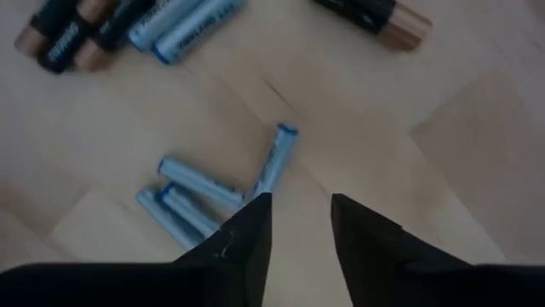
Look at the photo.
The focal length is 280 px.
**If the pale silvery-blue battery at pixel (286, 132) were turned to face the blue battery at pixel (186, 234), would it be facing to the right or left in the photo?**
left

**Supposing the image were spun a quarter turn twice, would the pale silvery-blue battery at pixel (286, 132) lie to the right or left of the blue battery at pixel (186, 234)?**
left

